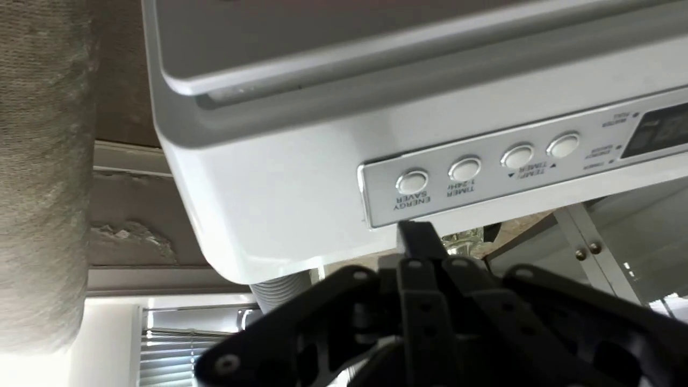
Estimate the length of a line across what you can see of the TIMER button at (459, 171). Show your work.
True span ≈ 1.5 cm
Edge pixels: (449, 176), (480, 164)
Apparent span = sqrt((480 - 449)^2 + (176 - 164)^2) = 33 px
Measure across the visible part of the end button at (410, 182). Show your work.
True span ≈ 1.5 cm
Edge pixels: (396, 185), (427, 180)
Apparent span = sqrt((427 - 396)^2 + (185 - 180)^2) = 31 px
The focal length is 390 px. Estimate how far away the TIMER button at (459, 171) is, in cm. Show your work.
Depth = focal length * true span / apparent span = 390 * 1.5 / 33 = 17.7 cm
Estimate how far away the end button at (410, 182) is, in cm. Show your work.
Depth = focal length * true span / apparent span = 390 * 1.5 / 31 = 18.9 cm
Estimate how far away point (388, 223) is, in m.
0.203
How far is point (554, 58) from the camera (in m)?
0.154
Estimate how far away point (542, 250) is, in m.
1.533
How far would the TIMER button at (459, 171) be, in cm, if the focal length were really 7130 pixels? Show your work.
Depth = focal length * true span / apparent span = 7130 * 1.5 / 33 = 324.1 cm
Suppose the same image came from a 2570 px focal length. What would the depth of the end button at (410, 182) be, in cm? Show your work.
Depth = focal length * true span / apparent span = 2570 * 1.5 / 31 = 124.4 cm
